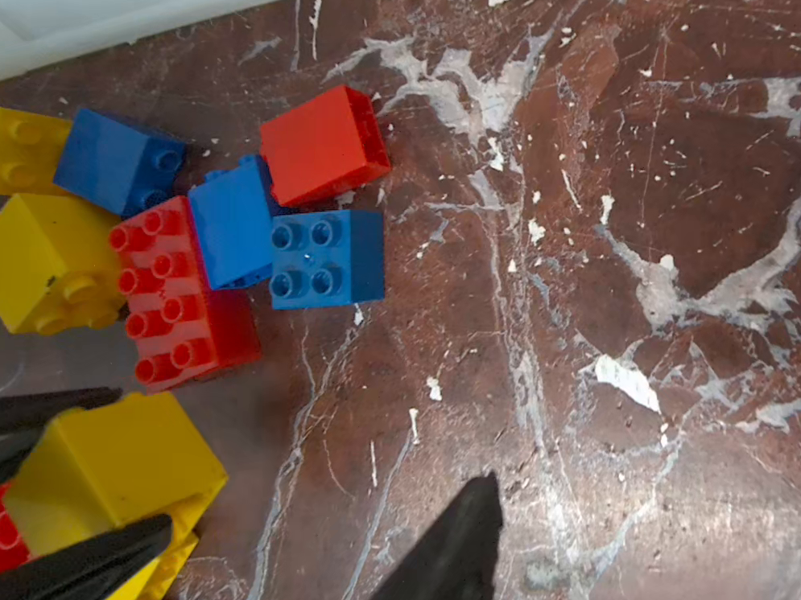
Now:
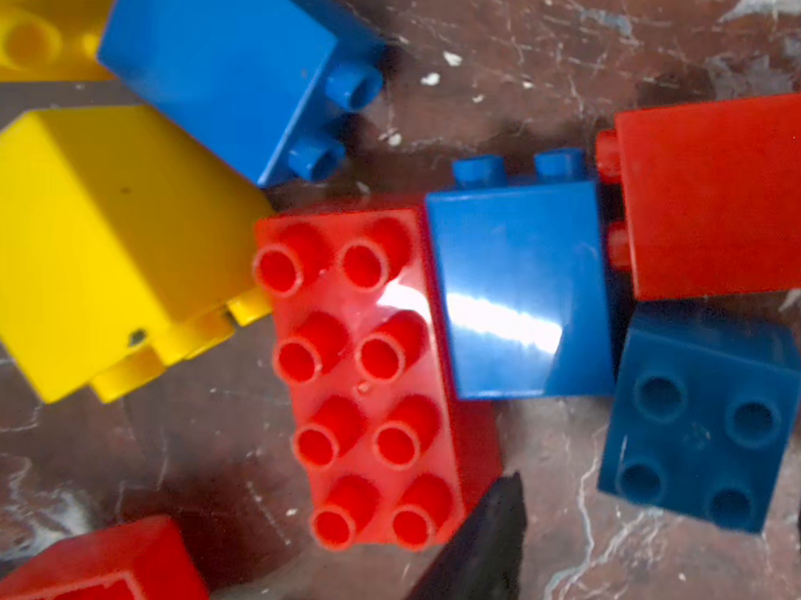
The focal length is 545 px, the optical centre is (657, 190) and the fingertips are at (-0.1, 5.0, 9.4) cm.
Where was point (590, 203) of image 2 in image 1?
[257, 171]
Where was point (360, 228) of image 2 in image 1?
[156, 214]
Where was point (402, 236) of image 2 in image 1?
[175, 214]
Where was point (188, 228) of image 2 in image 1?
[84, 239]
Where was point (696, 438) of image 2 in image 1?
[302, 260]
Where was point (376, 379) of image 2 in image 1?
[161, 286]
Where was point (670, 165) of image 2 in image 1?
[281, 141]
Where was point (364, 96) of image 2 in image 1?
[169, 162]
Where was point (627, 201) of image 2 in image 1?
[269, 164]
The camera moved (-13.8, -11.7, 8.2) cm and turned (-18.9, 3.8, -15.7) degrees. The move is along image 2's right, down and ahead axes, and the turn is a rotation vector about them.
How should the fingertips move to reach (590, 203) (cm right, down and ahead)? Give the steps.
In image 1: (257, 171)
Lens distortion: small
Corrected for the turn = (257, 171) rotated by (18.9, -3.8, 15.7) degrees = (200, -159)
Disparity in x = 200 - 590 = -390 px
Pixels from centre = 200 - 657 = -457 px
Depth = (focal length · move right - pixels from centre · move ahead) / disparity = (545 · (-13.8) - (-457) · 8.2) / (-390) = (-7521 - (-3747.4)) / (-390) = -3773.6 / (-390) = 9.7 cm
Right of the camera = (x - centre x) · depth / focal length = (590 - 657) · 9.7 / 545 = -1.2 cm
Down from the camera = (y - centre y) · depth / focal length = (203 - 190) · 9.7 / 545 = 0.2 cm
Offset = (right, down, depth) - fingertips = (-1.2, 0.2, 9.7) - (-0.1, 5.0, 9.4) = (-1.1, -4.8, 0.3) cm
Between the fingers? no
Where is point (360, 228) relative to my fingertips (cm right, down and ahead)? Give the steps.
In image 1: (156, 214)
Lens distortion: small
Corrected for the turn = (156, 214) rotated by (18.9, -3.8, 15.7) degrees = (76, -142)
Disparity in y = -142 - 228 = -370 px
Pixels from centre = -142 - 190 = -332 px
Depth = (focal length · move down - pixels from centre · move ahead) / disparity = (545 · (-11.7) - (-332) · 8.2) / (-370) = (-6376.5 - (-2722.4)) / (-370) = -3654.1 / (-370) = 9.9 cm
Right of the camera = (x - centre x) · depth / focal length = (360 - 657) · 9.9 / 545 = -5.4 cm
Down from the camera = (y - centre y) · depth / focal length = (228 - 190) · 9.9 / 545 = 0.7 cm
Offset = (right, down, depth) - fingertips = (-5.4, 0.7, 9.9) - (-0.1, 5.0, 9.4) = (-5.3, -4.3, 0.5) cm
Between the fingers? no
